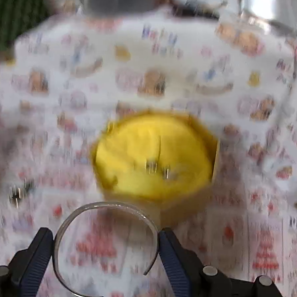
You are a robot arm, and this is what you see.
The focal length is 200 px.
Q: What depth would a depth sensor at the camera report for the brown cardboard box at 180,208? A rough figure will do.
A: ~6 inches
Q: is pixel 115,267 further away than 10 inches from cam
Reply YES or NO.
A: NO
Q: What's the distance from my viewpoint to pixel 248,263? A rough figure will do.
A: ~6 inches
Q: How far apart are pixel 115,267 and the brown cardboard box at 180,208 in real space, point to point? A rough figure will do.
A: ~3 inches
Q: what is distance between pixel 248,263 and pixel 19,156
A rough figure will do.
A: ~12 inches
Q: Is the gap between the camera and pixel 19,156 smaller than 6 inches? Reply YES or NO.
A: NO
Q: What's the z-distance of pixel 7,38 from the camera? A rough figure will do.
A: ~6 inches
